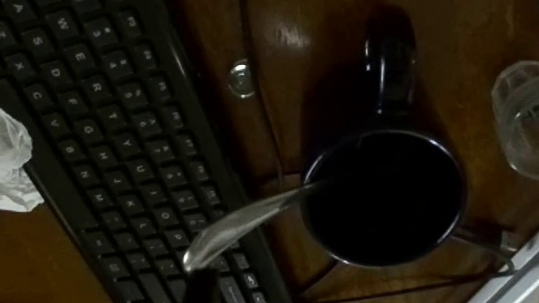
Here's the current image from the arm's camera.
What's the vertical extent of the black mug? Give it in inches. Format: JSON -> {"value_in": 3.8}
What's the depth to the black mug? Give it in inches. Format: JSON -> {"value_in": 12.8}
